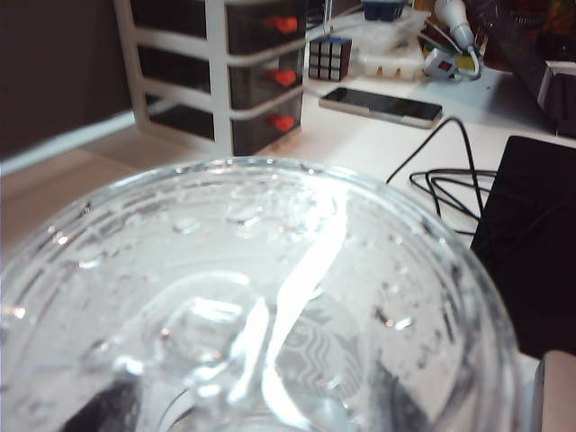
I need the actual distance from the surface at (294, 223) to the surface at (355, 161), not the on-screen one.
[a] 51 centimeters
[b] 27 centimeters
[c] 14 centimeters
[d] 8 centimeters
[c] 14 centimeters
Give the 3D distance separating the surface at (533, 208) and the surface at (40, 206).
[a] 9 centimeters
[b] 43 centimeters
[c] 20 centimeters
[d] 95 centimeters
[b] 43 centimeters
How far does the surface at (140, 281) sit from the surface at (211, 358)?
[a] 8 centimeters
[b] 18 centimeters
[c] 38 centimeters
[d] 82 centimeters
[a] 8 centimeters
